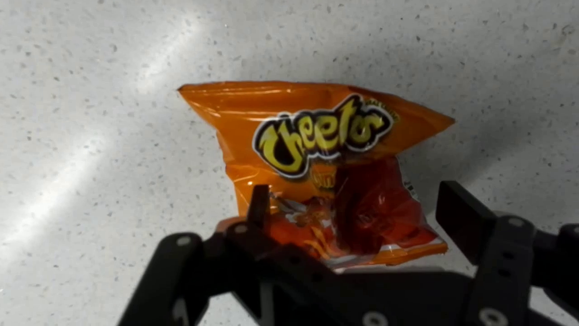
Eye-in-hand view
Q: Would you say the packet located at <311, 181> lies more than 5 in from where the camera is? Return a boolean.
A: true
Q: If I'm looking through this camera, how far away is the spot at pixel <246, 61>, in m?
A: approximately 0.180 m
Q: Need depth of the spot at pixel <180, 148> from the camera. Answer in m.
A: approximately 0.191 m
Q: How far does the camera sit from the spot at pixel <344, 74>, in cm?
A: approximately 18.3 cm
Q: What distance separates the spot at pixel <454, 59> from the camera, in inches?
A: approximately 7.2 in
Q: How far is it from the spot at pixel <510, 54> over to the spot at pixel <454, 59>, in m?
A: approximately 0.031 m
